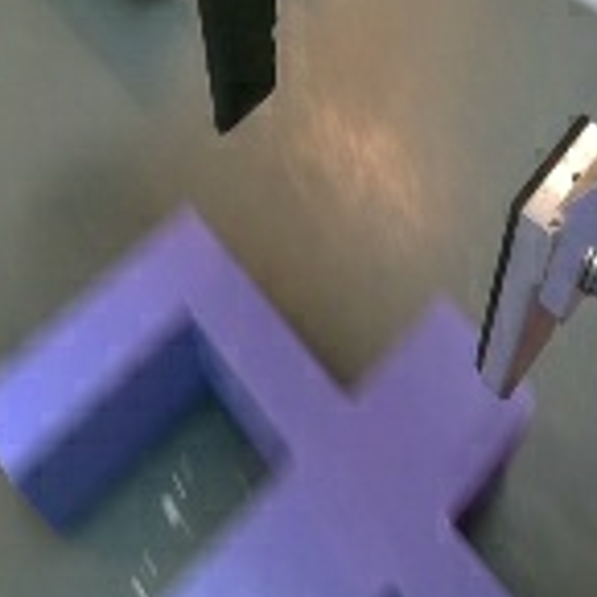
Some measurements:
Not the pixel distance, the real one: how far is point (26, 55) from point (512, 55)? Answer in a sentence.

The direct distance between point (26, 55) and point (512, 55) works out to 18.8cm.

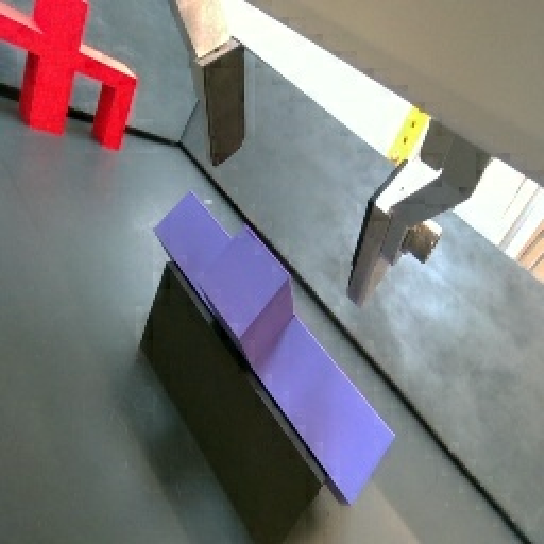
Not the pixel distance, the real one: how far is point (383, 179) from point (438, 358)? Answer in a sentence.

The direct distance between point (383, 179) and point (438, 358) works out to 19.0cm.

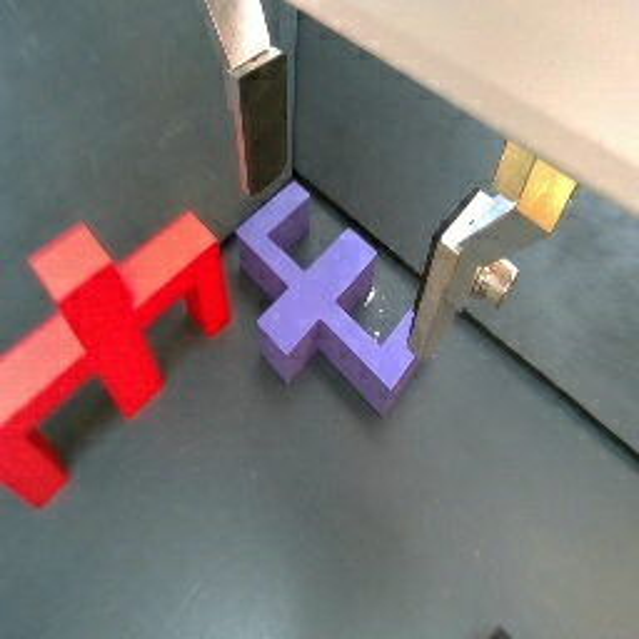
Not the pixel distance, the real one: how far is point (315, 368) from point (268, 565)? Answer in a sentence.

The direct distance between point (315, 368) and point (268, 565) works out to 10.7cm.

